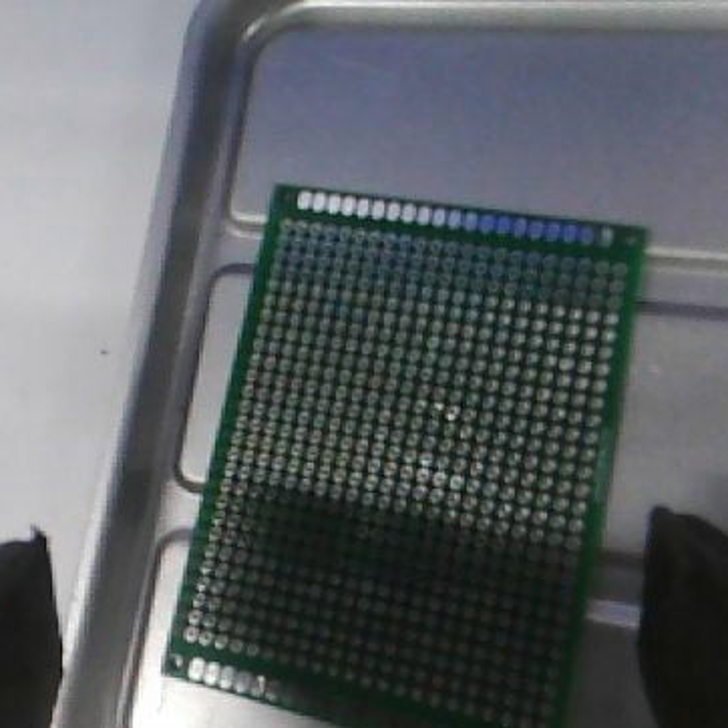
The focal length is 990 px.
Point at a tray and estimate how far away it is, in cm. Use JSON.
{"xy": [145, 477], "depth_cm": 16.1}
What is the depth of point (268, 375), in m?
0.161
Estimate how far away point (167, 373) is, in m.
0.165
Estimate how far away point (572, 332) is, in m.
0.150
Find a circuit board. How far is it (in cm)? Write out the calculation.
Location: (417, 477)
Edge pixels: (221, 424), (606, 508)
Size in pixels = √((606 − 221)² + (508 − 424)²) = 394 px
Real size ≈ 6.1 cm
Depth = focal length × real size ÷ size in pixels = 990 × 6.1 ÷ 394 = 15.3 cm
